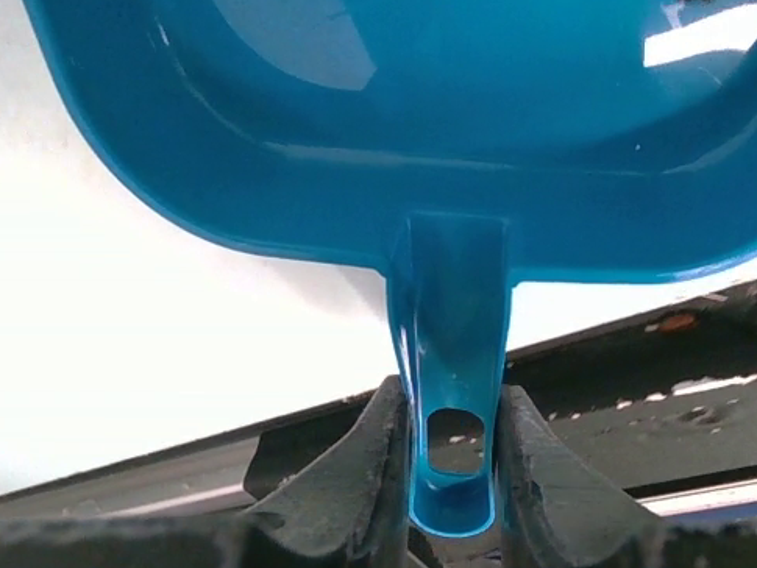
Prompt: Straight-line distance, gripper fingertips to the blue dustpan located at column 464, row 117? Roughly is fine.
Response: 0.06 m away.

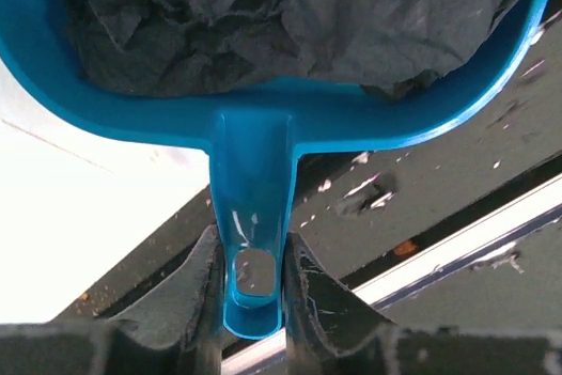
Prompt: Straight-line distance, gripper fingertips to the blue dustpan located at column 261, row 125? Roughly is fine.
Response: 0.05 m away.

